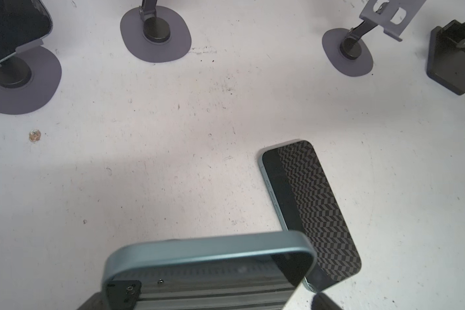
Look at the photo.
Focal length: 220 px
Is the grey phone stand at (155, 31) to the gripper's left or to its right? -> left
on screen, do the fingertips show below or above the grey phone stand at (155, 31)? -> below
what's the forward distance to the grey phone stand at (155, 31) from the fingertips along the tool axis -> around 0.261 meters
